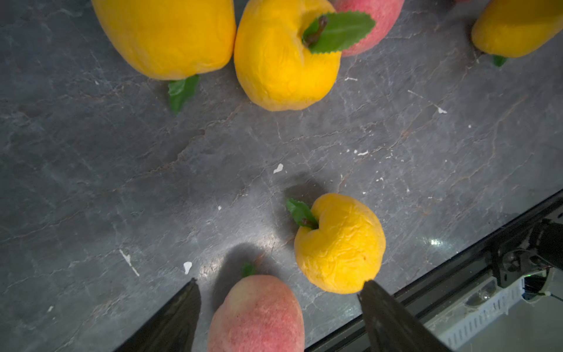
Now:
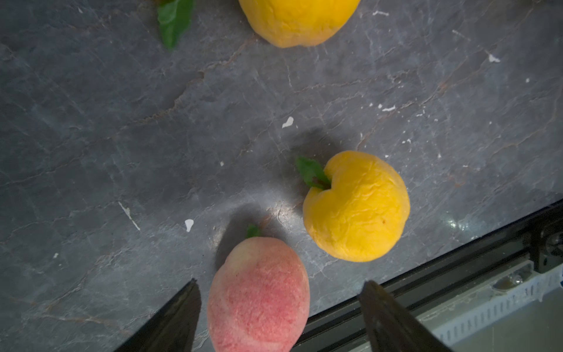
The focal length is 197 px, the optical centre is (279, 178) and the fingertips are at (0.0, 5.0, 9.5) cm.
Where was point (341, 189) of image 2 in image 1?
[327, 231]
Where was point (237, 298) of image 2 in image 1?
[239, 339]
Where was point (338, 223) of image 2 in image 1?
[326, 261]
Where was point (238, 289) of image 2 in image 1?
[240, 330]
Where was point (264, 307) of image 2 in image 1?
[264, 346]
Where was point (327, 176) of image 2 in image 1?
[315, 216]
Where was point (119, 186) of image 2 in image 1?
[121, 234]
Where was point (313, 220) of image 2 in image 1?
[305, 258]
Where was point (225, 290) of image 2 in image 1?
[227, 332]
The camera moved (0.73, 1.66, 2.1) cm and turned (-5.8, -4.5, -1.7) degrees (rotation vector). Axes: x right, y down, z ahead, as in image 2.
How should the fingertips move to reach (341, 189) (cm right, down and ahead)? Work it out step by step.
Same point in image 1: (327, 231)
Lens distortion: small, but non-square pixels can throw off triangulation
Depth by eye: about 12.9 cm
Right of the camera = (x - centre x) * depth / focal length = (341 - 279) * 12.9 / 197 = 4.1 cm
Down from the camera = (y - centre y) * depth / focal length = (189 - 178) * 12.9 / 197 = 0.7 cm
Offset = (right, down, depth) - fingertips = (4.1, 0.7, 12.9) - (0.0, 5.0, 9.5) = (4.1, -4.3, 3.4) cm
Between the fingers? no
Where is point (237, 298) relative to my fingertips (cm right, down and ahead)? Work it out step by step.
Same point in image 1: (239, 339)
Lens distortion: small, but non-square pixels can throw off triangulation
Depth by eye: about 12.3 cm
Right of the camera: about -2.6 cm
Down from the camera: about 7.0 cm
Offset = (right, down, depth) - fingertips = (-2.6, 7.0, 12.3) - (0.0, 5.0, 9.5) = (-2.6, 2.0, 2.8) cm
Between the fingers? no
